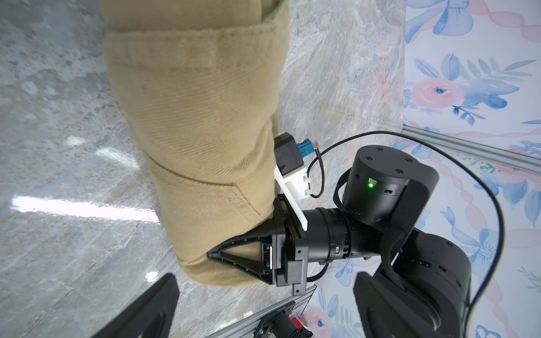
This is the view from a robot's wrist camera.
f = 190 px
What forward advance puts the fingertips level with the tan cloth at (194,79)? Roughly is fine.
Approximately 2 centimetres.
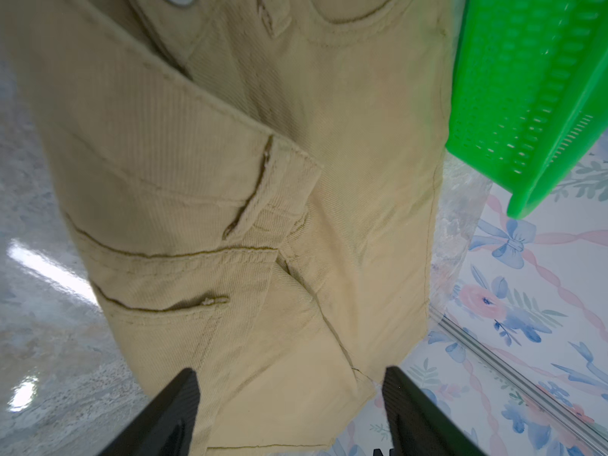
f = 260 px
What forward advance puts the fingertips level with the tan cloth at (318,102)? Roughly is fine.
Approximately 11 centimetres.
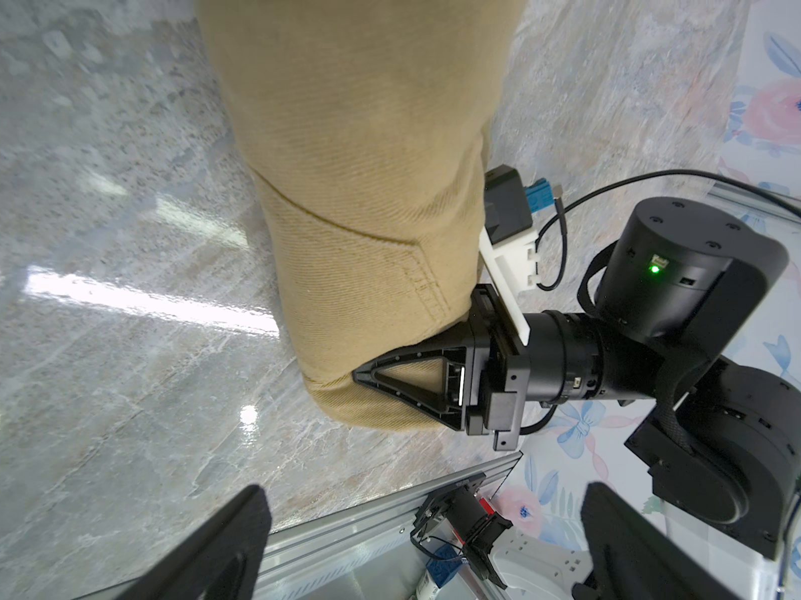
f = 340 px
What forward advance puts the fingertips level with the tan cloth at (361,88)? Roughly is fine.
Approximately 3 centimetres.
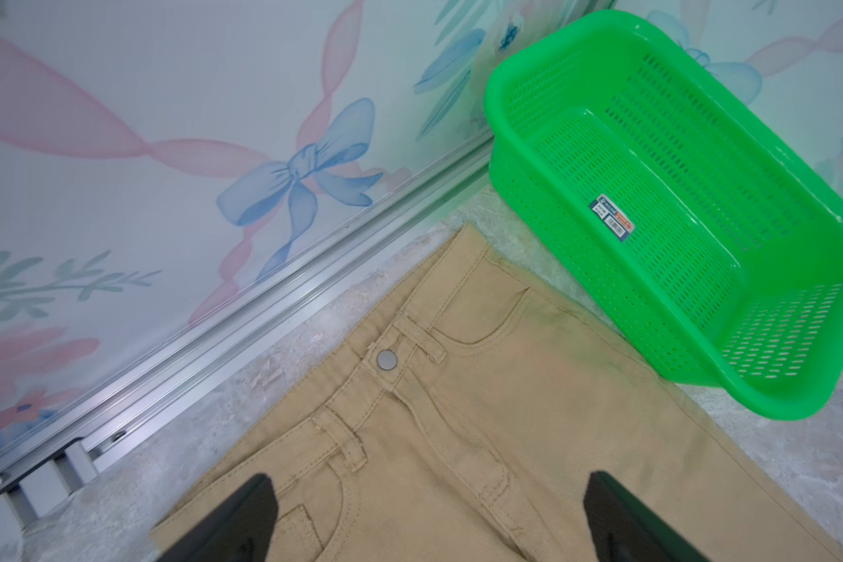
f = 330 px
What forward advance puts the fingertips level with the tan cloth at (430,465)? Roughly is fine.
Approximately 13 centimetres.
